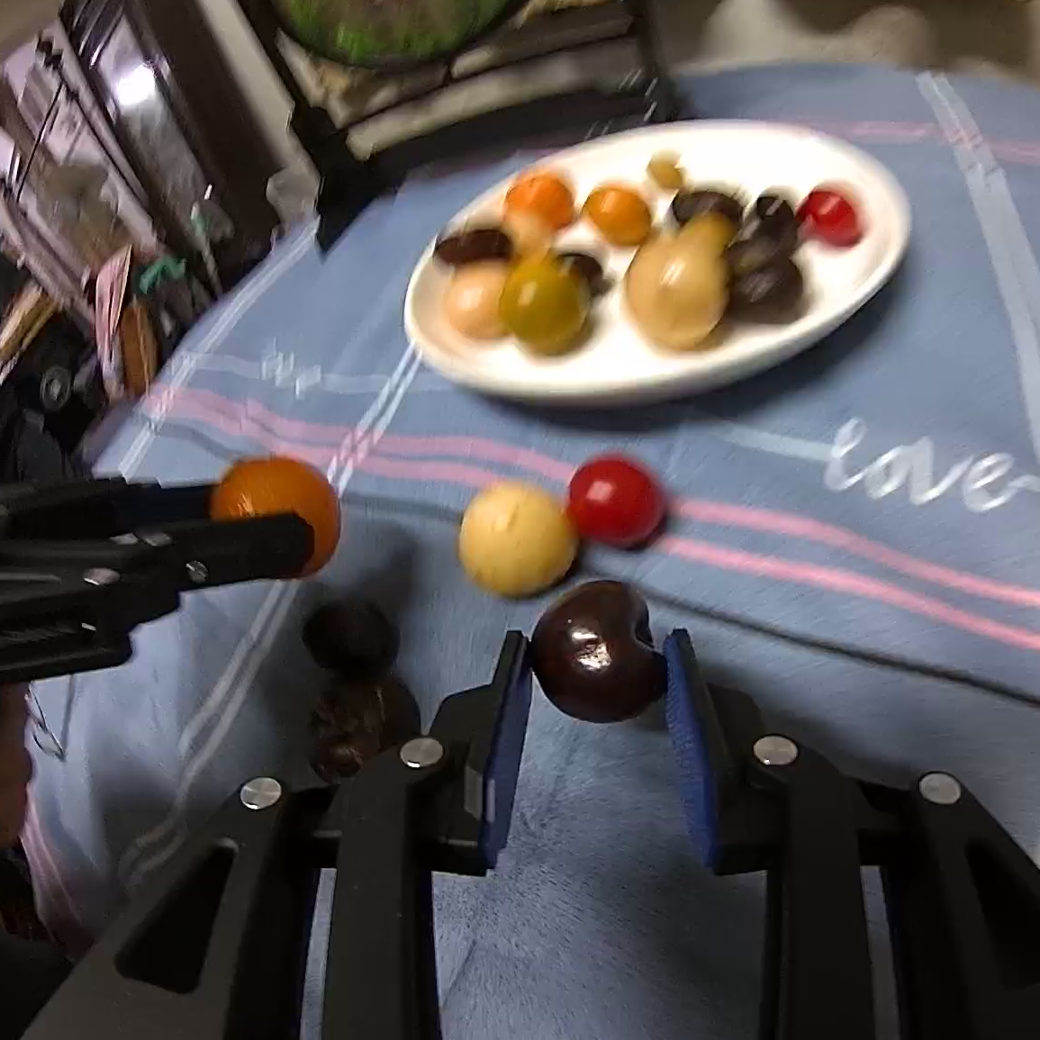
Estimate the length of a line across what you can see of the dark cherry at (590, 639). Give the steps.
True size ≈ 3.1 cm
Edge pixels: (574, 588), (616, 722)
Apparent size = sqrt((616 - 574)^2 + (722 - 588)^2) = 140 px
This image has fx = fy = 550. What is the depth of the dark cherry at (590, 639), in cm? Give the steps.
Distance from the camera = focal length * true size / apparent size = 550 * 3.1 / 140 = 12.2 cm
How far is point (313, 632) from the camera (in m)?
0.174
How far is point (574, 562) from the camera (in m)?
0.190
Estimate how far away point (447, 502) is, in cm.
22.2
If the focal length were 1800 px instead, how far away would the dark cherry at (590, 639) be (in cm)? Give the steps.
Distance from the camera = focal length * true size / apparent size = 1800 * 3.1 / 140 = 39.9 cm
